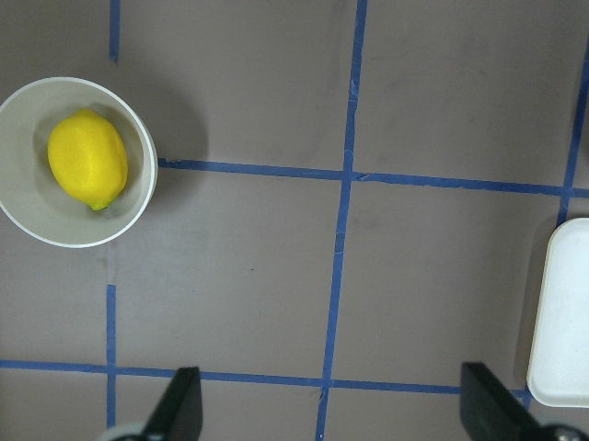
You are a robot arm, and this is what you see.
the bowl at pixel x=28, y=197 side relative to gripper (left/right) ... left
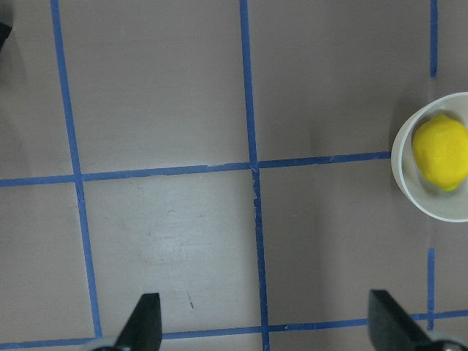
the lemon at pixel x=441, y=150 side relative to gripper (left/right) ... right
